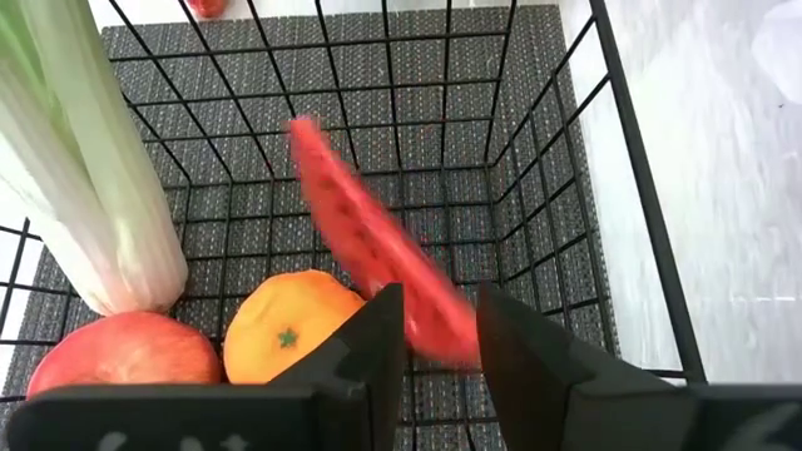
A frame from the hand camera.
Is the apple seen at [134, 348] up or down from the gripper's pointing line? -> down
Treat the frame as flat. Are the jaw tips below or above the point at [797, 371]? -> above
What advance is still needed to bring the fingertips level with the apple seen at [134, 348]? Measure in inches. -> 2.2 inches
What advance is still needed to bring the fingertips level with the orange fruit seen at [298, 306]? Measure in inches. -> 2.7 inches
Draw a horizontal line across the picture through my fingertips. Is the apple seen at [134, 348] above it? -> no
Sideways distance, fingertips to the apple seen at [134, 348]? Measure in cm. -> 13.2 centimetres left
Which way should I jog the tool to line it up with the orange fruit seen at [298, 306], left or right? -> left
